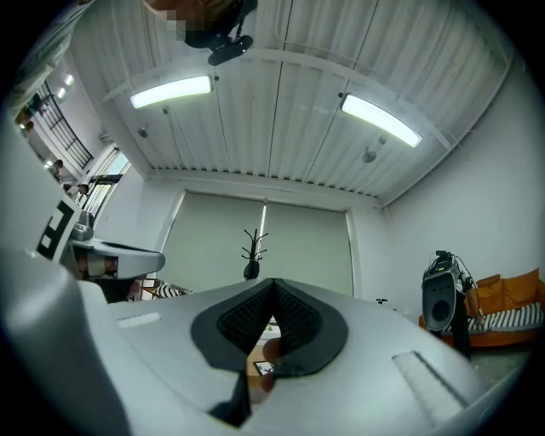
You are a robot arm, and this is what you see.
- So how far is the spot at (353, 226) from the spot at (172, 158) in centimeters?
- 382 centimeters
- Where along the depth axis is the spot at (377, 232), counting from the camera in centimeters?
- 222 centimeters
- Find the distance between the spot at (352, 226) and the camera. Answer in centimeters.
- 231 centimeters
